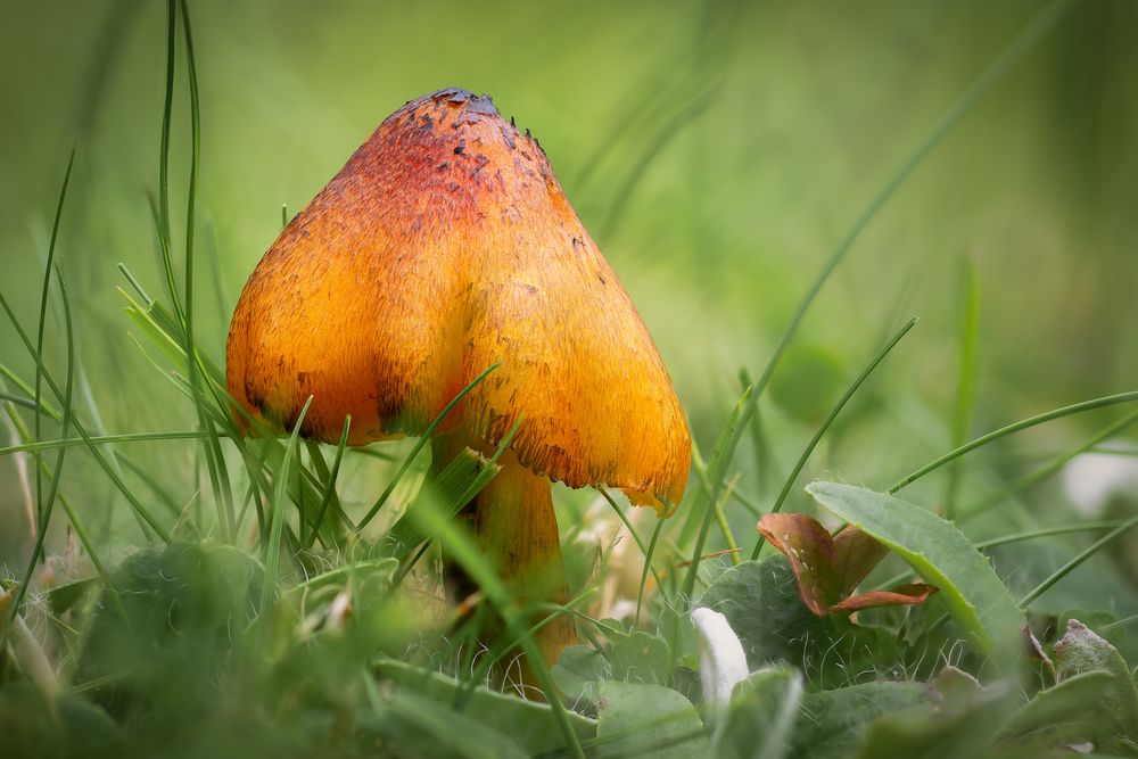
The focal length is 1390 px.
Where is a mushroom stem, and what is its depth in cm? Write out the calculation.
Position in the image: (514, 542)
Edges: (460, 432), (558, 656)
Apparent size = sqrt((558 - 460)^2 + (656 - 432)^2) = 244 px
Physical size: about 2.3 cm
Depth = focal length * physical size / apparent size = 1390 * 2.3 / 244 = 13.1 cm
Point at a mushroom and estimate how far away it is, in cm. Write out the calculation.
Position in the image: (453, 312)
Edges: (330, 184), (662, 512)
Apparent size = sqrt((662 - 330)^2 + (512 - 184)^2) = 467 px
Physical size: about 4.0 cm
Depth = focal length * physical size / apparent size = 1390 * 4.0 / 467 = 11.9 cm
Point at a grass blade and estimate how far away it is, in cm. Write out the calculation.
Position in the image: (42, 326)
Edges: (39, 517), (73, 148)
Apparent size = sqrt((73 - 39)^2 + (517 - 148)^2) = 371 px
Physical size: about 3.3 cm
Depth = focal length * physical size / apparent size = 1390 * 3.3 / 371 = 12.4 cm
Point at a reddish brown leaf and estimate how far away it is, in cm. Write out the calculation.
Position in the image: (833, 564)
Edges: (758, 524), (915, 603)
Apparent size = sqrt((915 - 758)^2 + (603 - 524)^2) = 176 px
Physical size: about 1.6 cm
Depth = focal length * physical size / apparent size = 1390 * 1.6 / 176 = 12.6 cm
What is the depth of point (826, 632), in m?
0.124
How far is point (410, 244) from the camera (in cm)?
12.0
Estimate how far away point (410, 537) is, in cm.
12.2
